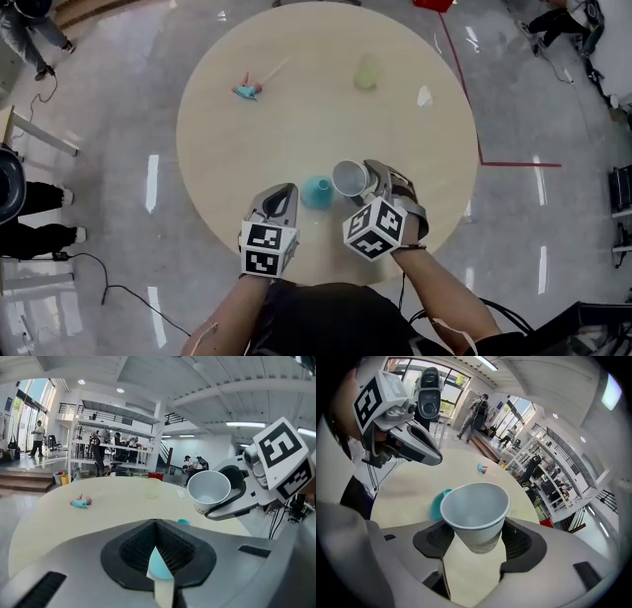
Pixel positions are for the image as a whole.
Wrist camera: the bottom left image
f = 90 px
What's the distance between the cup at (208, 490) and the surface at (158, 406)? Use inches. That's roughly 124.3 inches.
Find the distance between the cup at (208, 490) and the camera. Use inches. It's roughly 7.7 inches from the lens.
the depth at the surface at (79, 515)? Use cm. Looks like 27.1 centimetres.
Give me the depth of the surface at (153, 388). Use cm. Maybe 198.3 centimetres.
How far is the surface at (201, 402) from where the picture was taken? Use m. The camera is 2.207 metres from the surface at (201, 402).
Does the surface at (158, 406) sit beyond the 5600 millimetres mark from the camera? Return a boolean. False
